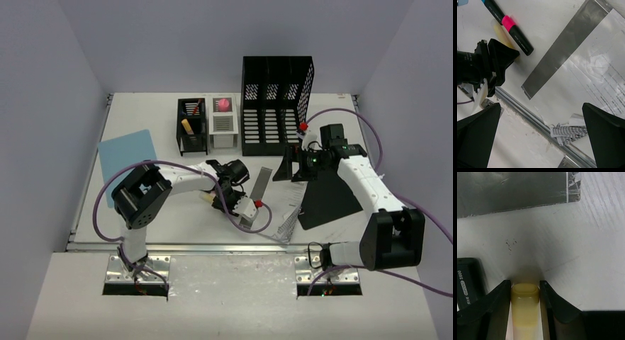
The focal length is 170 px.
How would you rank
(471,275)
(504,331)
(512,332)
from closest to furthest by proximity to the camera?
(504,331) < (471,275) < (512,332)

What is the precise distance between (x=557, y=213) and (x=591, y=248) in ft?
0.13

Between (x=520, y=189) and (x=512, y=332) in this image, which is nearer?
(x=520, y=189)

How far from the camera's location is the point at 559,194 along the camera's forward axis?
0.368 feet

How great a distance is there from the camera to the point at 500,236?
12.8 cm

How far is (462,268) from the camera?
128 mm

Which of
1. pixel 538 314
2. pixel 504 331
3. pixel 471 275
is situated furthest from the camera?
pixel 538 314

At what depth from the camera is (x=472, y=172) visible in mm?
102

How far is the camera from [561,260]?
140 mm

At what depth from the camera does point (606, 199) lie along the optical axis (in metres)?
0.12

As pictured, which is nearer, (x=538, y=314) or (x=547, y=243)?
(x=547, y=243)

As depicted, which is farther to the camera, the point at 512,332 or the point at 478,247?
the point at 512,332

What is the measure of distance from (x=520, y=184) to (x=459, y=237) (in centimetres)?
6.0

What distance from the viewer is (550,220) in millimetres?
123

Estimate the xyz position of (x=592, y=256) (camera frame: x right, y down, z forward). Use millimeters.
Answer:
(41, 0, 139)

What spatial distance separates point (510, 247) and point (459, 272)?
4.3cm

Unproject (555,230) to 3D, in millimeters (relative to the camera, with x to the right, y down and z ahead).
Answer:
(10, -18, 127)

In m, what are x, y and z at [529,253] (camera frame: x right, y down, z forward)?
(-0.009, -0.002, 0.135)

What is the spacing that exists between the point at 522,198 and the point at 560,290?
8.5 cm

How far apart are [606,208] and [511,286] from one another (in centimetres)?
9.5

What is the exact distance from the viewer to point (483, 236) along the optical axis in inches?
5.02

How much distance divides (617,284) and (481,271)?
0.12m

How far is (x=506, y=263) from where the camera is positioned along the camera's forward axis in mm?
139
